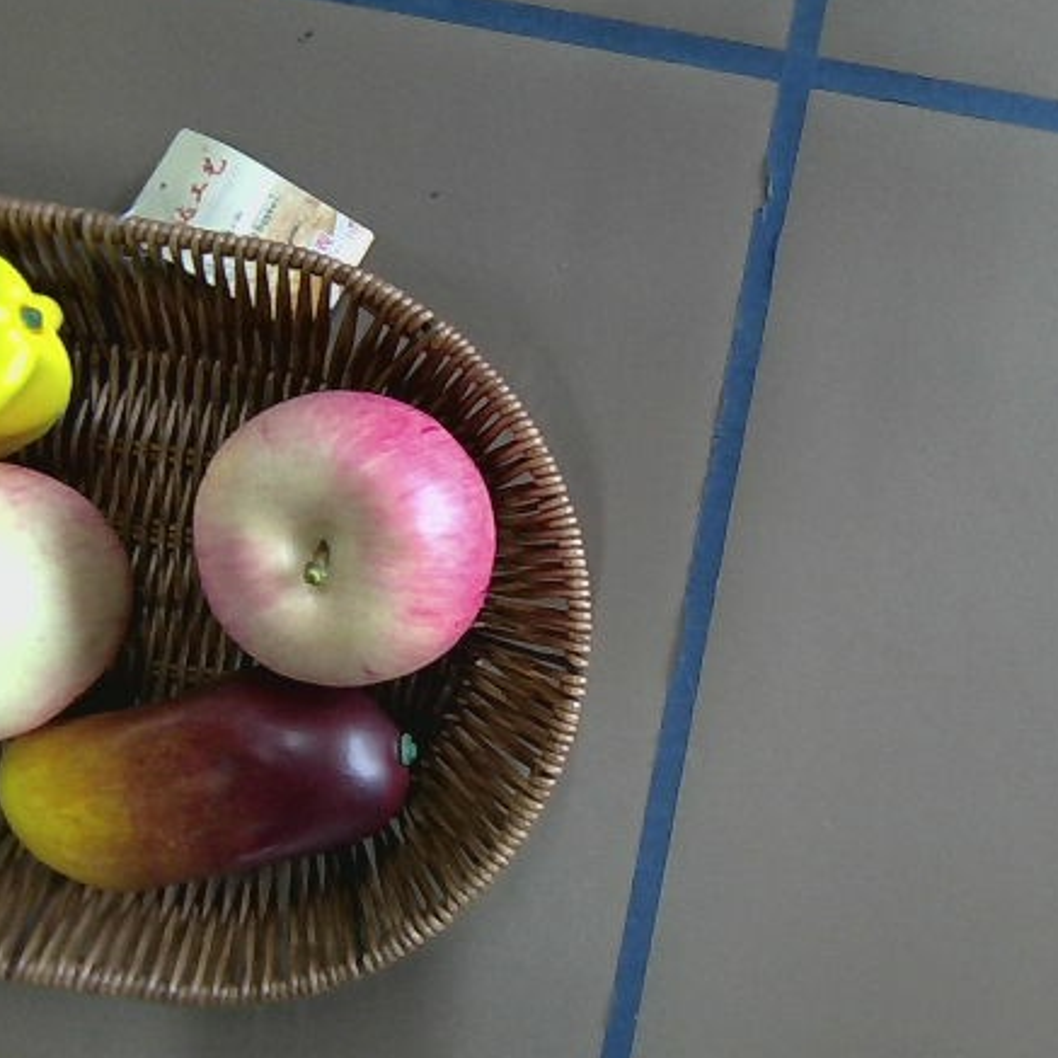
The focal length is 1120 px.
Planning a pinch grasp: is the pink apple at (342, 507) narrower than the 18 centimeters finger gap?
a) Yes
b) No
a
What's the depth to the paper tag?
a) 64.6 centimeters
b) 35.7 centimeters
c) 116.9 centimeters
b
